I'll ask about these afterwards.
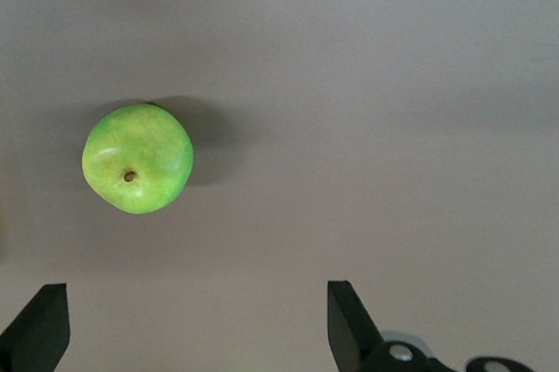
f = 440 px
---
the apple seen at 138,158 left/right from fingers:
left 1.9 inches
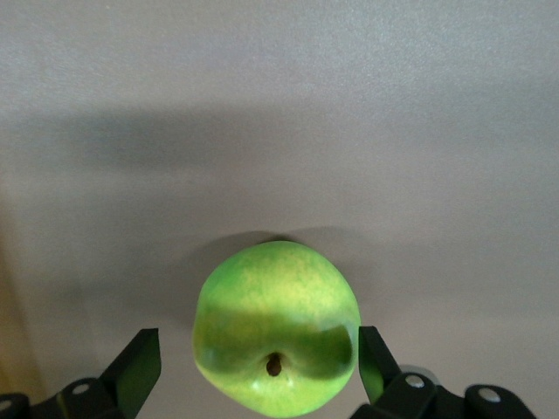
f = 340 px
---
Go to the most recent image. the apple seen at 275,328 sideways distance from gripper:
right 0.3 inches
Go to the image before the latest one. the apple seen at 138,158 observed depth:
12.0 inches
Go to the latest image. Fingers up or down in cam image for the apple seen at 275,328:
up
